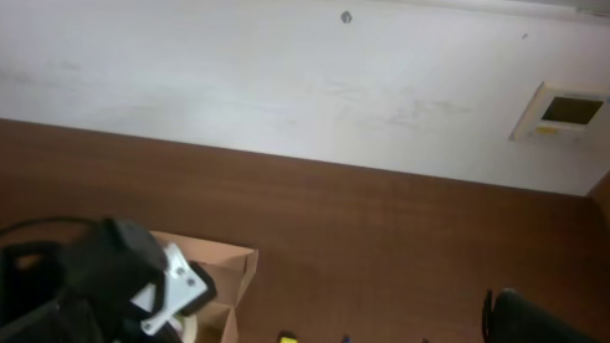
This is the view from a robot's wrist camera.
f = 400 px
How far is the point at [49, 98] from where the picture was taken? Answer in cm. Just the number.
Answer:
84.6
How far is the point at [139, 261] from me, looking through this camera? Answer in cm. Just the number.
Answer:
30.3
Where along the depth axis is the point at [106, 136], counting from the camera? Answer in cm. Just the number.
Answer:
88.9
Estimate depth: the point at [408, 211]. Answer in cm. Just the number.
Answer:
80.9
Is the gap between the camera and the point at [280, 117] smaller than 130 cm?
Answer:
yep
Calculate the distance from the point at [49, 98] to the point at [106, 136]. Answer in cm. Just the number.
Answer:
13.9
